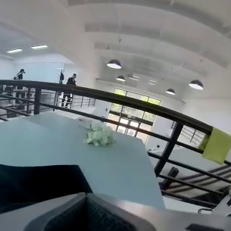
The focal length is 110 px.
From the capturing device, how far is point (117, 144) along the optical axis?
0.597m

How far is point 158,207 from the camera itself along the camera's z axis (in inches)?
9.89

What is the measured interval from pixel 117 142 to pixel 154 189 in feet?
1.132

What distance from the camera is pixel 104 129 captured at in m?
0.551

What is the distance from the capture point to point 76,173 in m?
0.275

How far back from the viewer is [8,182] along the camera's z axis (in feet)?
0.481

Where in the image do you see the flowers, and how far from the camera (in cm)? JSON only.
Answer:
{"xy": [98, 136], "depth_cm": 50.9}

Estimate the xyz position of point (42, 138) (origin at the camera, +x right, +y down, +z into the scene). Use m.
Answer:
(-0.307, 0.089, 0.414)

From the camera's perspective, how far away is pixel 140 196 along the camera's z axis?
0.273m

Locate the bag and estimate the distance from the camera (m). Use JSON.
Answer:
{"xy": [31, 185], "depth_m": 0.174}

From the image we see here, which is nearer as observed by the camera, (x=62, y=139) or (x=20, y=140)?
(x=20, y=140)

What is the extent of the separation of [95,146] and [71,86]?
705mm

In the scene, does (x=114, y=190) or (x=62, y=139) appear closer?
(x=114, y=190)

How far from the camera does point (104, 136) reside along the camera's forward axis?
53.1cm

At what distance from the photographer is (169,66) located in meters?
5.575

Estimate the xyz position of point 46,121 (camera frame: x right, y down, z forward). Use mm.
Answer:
(-429, 25, 635)

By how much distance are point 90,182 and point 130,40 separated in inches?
214.51

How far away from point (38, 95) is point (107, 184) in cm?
119.7

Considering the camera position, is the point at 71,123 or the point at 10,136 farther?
the point at 71,123
